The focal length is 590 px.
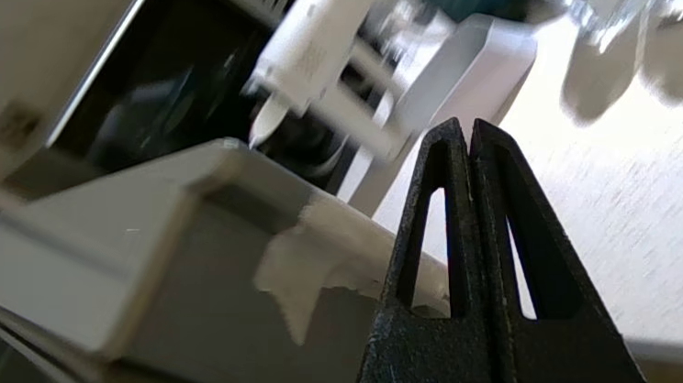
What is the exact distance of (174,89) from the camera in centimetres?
101.8

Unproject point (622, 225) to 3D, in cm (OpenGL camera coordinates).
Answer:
(21.0, -2.6, -42.3)

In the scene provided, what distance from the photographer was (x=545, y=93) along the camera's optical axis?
1.846 feet

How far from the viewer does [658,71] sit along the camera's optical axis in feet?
1.494

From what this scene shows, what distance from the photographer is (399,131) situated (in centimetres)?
73.7

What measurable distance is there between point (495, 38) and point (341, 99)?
201 millimetres

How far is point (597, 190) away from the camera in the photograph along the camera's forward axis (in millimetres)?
457

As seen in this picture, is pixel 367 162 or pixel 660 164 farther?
pixel 367 162

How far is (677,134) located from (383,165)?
39.3 cm

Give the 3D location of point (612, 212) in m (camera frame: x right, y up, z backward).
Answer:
(0.208, -0.016, -0.435)

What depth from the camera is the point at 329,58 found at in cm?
67.3

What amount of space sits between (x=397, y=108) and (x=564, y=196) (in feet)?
0.985

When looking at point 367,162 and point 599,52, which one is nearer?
point 599,52

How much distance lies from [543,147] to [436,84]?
0.172 m

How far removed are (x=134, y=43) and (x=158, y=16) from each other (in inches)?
2.59

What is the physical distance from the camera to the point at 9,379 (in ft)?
2.274

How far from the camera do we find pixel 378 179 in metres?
0.744

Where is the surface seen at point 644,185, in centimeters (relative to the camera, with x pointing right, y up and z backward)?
(22.7, 0.4, -42.0)

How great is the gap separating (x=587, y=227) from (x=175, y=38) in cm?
79.7

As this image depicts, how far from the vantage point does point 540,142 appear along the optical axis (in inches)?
21.16
